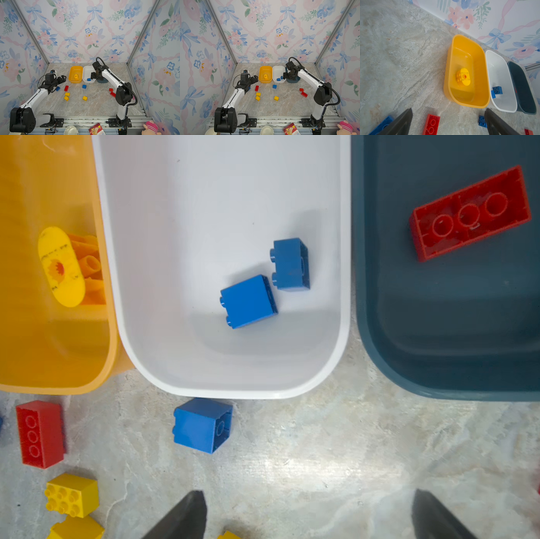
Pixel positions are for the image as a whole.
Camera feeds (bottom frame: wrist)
- lateral correction for the white tub at pixel column 217, row 186: 7.3 cm left.
- wrist image vertical delta from the tool axis to the white tub at pixel column 217, row 186: 10.9 cm up.
- remaining stroke from the fingertips to the white tub at pixel column 217, row 186: 19.5 cm.
